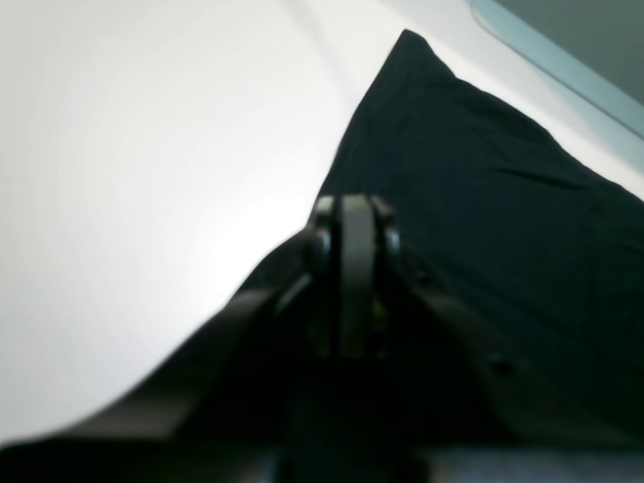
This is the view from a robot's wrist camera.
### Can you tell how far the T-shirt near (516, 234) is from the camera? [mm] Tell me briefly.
About 298 mm from the camera.

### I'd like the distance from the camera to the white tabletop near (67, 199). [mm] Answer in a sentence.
The depth is 215 mm.

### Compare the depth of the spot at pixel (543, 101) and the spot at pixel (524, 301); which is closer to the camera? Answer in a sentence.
The spot at pixel (524, 301) is closer to the camera.

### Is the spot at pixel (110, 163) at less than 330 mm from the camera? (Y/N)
Y

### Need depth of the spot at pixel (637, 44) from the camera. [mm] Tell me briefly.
Looks like 417 mm.

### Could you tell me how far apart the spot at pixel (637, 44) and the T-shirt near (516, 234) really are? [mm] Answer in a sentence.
They're about 333 mm apart.

